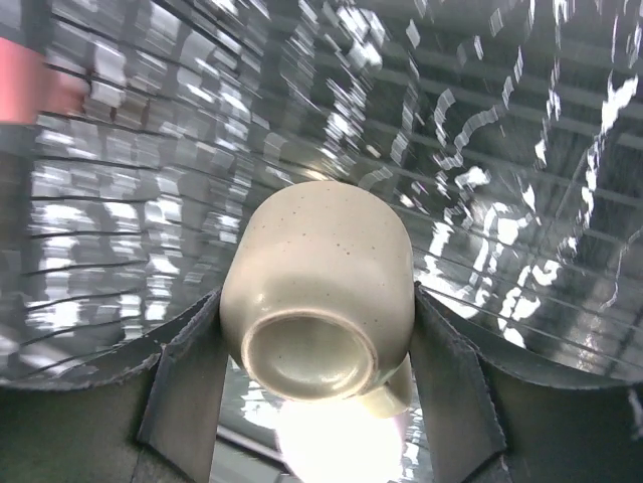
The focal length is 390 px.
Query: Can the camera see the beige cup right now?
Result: Yes
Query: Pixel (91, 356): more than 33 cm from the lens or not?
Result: Yes
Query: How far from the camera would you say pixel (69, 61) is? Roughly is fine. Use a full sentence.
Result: The camera sees pixel (69, 61) at a depth of 39 cm.
